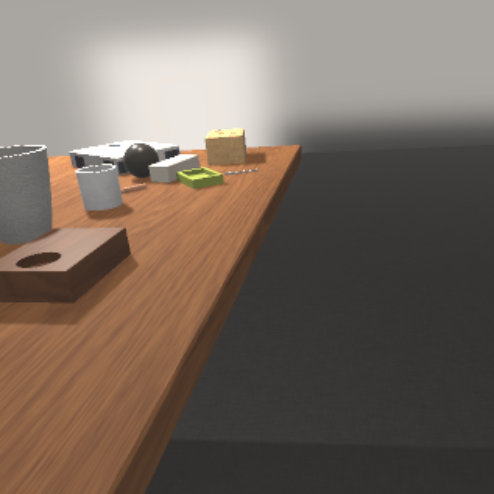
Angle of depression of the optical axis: 20 degrees
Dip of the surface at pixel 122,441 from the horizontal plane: 0 degrees
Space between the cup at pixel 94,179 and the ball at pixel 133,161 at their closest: 110 mm
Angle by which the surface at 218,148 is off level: 90 degrees
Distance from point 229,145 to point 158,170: 154 mm
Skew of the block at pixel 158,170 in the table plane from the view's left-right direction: 64 degrees
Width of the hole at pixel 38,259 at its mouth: 36 mm
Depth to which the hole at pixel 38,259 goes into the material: 9 mm
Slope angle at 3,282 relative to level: 90 degrees
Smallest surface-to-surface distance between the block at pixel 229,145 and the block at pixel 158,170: 35 mm
